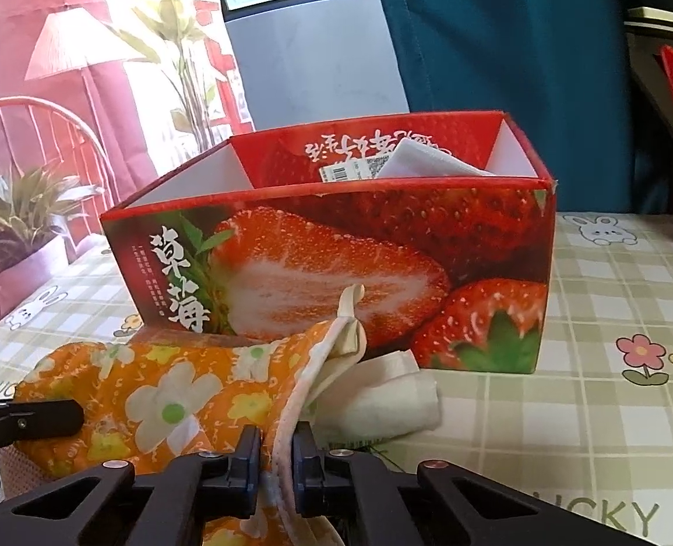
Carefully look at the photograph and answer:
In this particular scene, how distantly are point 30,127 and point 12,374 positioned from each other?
40.1 centimetres

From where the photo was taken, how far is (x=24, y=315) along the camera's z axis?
1.523 feet

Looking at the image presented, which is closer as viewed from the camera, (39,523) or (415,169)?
(39,523)

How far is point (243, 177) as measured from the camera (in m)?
0.481

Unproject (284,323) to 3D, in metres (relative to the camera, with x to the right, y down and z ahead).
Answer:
(-0.035, 0.034, 0.293)

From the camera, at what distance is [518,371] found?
0.260m

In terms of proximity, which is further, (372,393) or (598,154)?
(598,154)

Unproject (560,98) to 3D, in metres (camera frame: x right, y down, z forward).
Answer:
(0.260, -0.204, 0.423)

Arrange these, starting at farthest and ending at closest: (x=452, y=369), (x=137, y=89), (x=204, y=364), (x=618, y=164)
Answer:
(x=137, y=89) → (x=618, y=164) → (x=452, y=369) → (x=204, y=364)

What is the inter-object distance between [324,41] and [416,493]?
6.780 ft

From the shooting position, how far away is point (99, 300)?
1.497ft

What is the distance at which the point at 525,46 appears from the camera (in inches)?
15.91

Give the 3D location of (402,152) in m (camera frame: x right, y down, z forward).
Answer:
(0.034, -0.061, 0.213)

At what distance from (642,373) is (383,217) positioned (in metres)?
0.206

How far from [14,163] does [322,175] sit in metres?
0.457

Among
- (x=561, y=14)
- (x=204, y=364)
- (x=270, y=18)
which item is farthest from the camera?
(x=270, y=18)

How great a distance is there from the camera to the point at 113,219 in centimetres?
28.7

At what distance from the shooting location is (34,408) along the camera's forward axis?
162 mm

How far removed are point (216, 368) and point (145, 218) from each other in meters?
0.141

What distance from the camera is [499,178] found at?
20.7 centimetres

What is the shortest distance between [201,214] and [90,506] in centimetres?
22.4

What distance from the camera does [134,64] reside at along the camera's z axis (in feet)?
2.345

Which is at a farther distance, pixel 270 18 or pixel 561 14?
pixel 270 18
